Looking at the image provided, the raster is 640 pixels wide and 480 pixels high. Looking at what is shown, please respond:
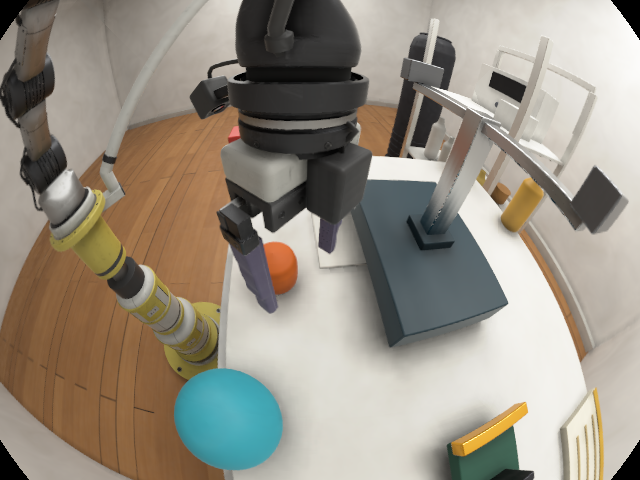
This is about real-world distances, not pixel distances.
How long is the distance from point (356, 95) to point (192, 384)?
0.745 feet

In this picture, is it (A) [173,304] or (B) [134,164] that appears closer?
(A) [173,304]

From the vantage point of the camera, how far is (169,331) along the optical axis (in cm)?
62.4

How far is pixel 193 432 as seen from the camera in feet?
0.351

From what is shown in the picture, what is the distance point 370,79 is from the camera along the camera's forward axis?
3274mm

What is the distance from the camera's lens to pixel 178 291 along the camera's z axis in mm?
1118

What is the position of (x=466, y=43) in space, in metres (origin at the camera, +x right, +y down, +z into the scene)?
(2.031, -2.724, 1.824)

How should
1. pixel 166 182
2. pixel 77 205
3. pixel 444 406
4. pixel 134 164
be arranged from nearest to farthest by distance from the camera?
pixel 444 406 < pixel 77 205 < pixel 166 182 < pixel 134 164

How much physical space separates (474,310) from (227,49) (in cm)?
425.8

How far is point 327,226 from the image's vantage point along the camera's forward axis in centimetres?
22.1

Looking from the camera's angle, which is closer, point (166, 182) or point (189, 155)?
point (166, 182)

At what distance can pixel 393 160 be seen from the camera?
1.671 feet

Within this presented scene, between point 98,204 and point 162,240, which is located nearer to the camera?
point 98,204

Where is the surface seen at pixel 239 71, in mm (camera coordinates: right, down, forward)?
(-1339, -2803, 2890)

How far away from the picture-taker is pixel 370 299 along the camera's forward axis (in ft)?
0.899

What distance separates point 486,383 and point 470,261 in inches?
6.50

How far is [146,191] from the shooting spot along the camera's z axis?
5.595 feet

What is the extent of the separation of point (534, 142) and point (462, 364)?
34.24 inches

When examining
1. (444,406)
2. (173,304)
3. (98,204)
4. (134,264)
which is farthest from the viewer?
(173,304)

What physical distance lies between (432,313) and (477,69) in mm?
3438

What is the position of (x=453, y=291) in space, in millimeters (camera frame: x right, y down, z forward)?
(148, 57, 218)

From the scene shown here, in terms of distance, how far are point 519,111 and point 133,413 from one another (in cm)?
191.4

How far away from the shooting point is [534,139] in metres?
0.535
